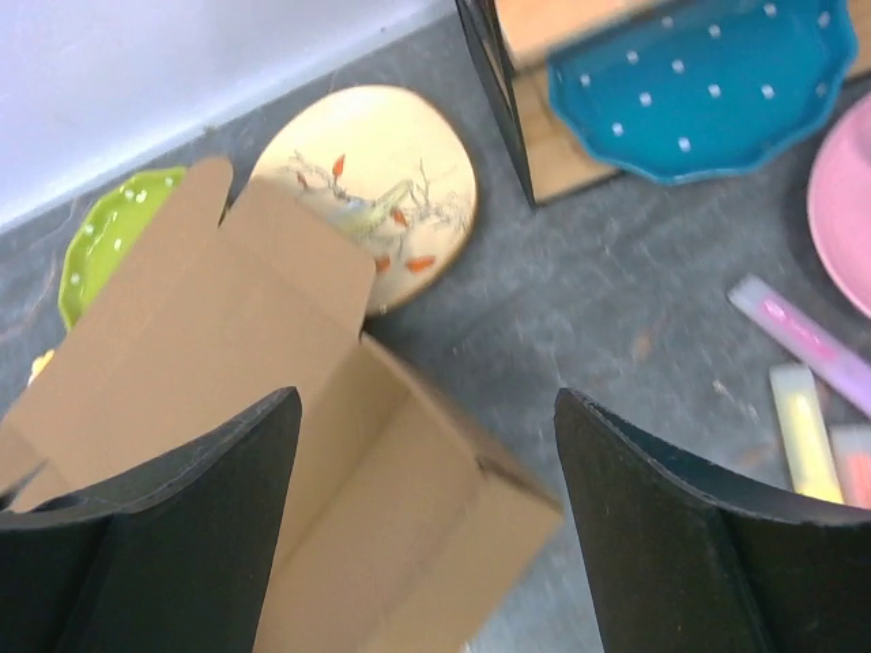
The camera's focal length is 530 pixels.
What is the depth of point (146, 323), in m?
0.454
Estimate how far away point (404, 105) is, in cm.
43.7
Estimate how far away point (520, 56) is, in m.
0.261
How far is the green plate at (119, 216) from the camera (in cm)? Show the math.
Actual span ~ 15.0 cm
Edges: (58, 300), (153, 170)
Apparent span = sqrt((153 - 58)**2 + (300 - 170)**2) = 161 px
Depth = focal length * actual span / apparent span = 530 * 15.0 / 161 = 49.4 cm
